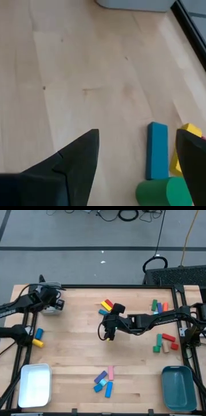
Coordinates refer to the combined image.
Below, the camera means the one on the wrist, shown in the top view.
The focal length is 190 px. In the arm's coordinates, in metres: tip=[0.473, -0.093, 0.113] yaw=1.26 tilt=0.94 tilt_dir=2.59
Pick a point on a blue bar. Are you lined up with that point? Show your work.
Blue bar: pixel (157, 150)
Going straight down, the gripper lands at: (97, 172)
Gap right in the picture ≈ 0.071 m
Gap up in the picture ≈ 0.029 m
Picture right, in the arm's axes = (cos(yaw), sin(yaw)) = (cos(1.26), sin(1.26)) = (0.306, 0.952)
Picture up, in the arm's axes = (-sin(yaw), cos(yaw)) = (-0.952, 0.306)
Move = gap right × picture right + gap up × picture up = 0.071 × (0.306, 0.952) + 0.029 × (-0.952, 0.306) = (-0.006, 0.076) m
New position = tip + move = (0.473, -0.093) + (-0.006, 0.076) = (0.467, -0.017) m
Distance to move = √((-0.006)² + 0.076²) = 0.076 m
Lined up (within 0.02 m)? 0.076 ≥ 0.02, so no
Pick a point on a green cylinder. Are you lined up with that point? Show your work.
Green cylinder: pixel (165, 191)
Going straight down, the gripper lands at: (97, 172)
Gap right in the picture ≈ 0.051 m
Gap up in the picture ≈ -0.022 m
Picture right, in the arm's axes = (cos(yaw), sin(yaw)) = (cos(1.26), sin(1.26)) = (0.306, 0.952)
Picture up, in the arm's axes = (-sin(yaw), cos(yaw)) = (-0.952, 0.306)
Move = gap right × picture right + gap up × picture up = 0.051 × (0.306, 0.952) + (-0.022) × (-0.952, 0.306) = (0.037, 0.042) m
New position = tip + move = (0.473, -0.093) + (0.037, 0.042) = (0.510, -0.051) m
Distance to move = √(0.037² + 0.042²) = 0.056 m
Lined up (within 0.02 m)? 0.056 ≥ 0.02, so no
